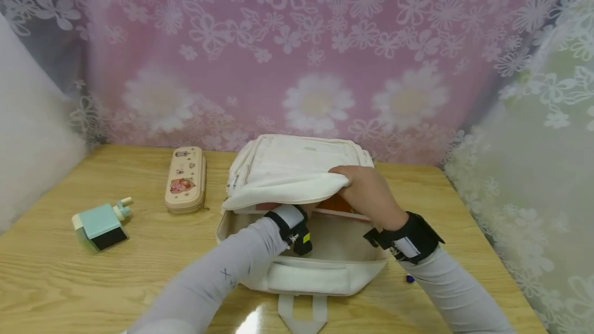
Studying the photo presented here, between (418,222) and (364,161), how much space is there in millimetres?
330

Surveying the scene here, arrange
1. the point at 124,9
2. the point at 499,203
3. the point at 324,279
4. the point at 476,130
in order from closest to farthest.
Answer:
the point at 324,279, the point at 124,9, the point at 499,203, the point at 476,130

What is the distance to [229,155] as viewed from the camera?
2.420 ft

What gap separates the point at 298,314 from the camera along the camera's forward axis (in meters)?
0.434

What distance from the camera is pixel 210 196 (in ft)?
2.062

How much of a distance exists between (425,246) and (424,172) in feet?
1.621

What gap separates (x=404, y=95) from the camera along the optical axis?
61.1 cm

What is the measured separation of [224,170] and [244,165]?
4.84 inches

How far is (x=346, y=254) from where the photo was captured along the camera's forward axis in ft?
1.688

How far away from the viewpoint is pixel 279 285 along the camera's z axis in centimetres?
42.5

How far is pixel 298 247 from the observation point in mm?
468

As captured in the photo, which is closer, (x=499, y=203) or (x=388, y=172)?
(x=499, y=203)

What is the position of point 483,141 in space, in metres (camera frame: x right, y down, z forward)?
(0.463, -0.069, 0.614)

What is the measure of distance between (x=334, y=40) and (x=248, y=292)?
0.563m

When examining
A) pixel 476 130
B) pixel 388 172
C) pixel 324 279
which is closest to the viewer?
pixel 324 279

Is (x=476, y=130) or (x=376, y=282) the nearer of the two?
(x=376, y=282)

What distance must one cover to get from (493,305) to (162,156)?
76.8 cm

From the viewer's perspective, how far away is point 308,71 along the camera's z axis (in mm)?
578

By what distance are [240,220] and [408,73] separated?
52.1 cm

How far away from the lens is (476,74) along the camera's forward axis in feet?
1.848

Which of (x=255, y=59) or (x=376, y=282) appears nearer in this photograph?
(x=376, y=282)

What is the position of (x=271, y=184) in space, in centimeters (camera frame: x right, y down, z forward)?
(-3.7, 2.8, 38.0)

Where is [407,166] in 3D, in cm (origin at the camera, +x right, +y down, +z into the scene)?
(34.4, -0.2, 78.2)
